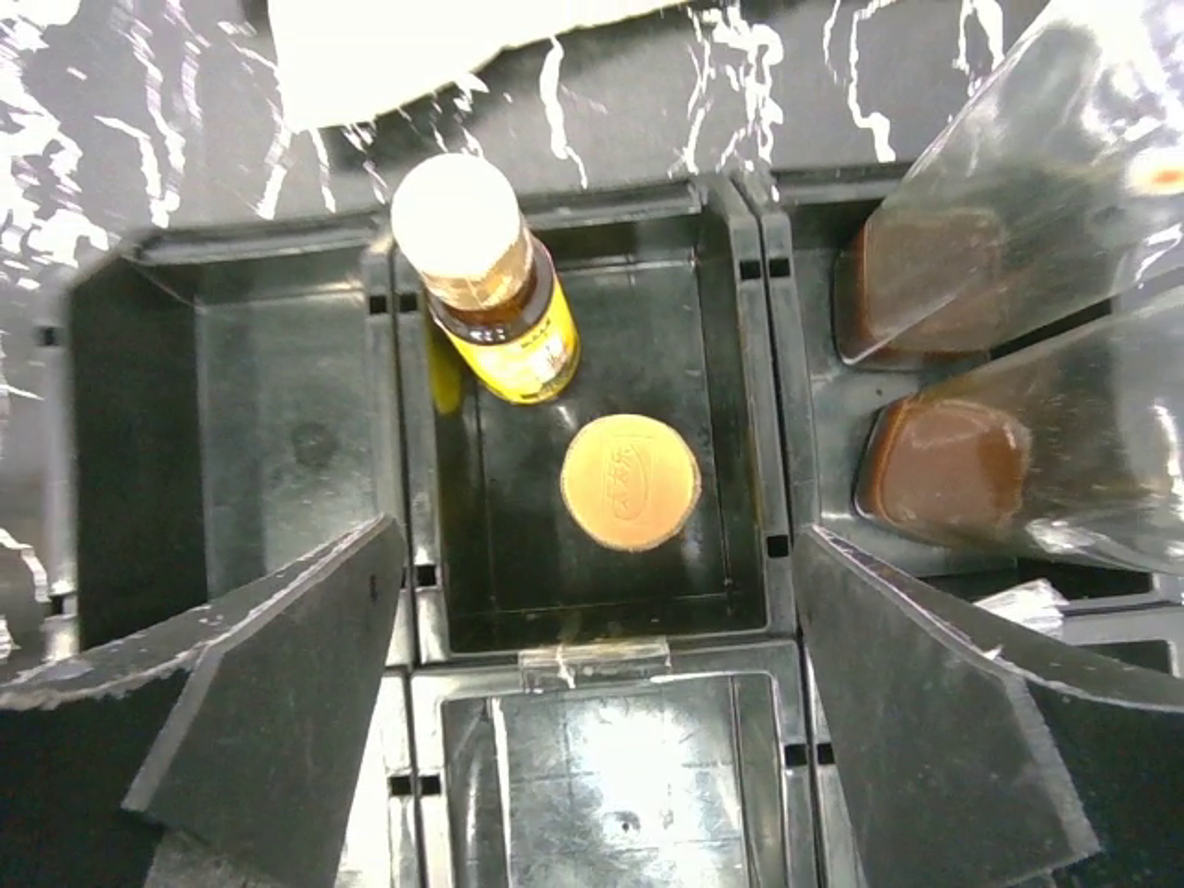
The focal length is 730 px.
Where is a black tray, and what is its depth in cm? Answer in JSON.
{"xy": [659, 263], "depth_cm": 31.1}
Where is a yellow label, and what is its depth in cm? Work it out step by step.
Location: (524, 370)
Edges: (477, 376), (573, 328)
Size in the image = sqrt((573 - 477)^2 + (376 - 328)^2) = 107 px
Actual size ≈ 3.7 cm
Distance from the camera = focal length * actual size / size in the image = 730 * 3.7 / 107 = 25.2 cm
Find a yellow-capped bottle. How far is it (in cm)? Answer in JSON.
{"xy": [494, 295], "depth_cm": 17.5}
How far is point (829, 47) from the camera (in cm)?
32.1
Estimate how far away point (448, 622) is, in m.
0.230
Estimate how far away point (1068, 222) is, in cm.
15.6
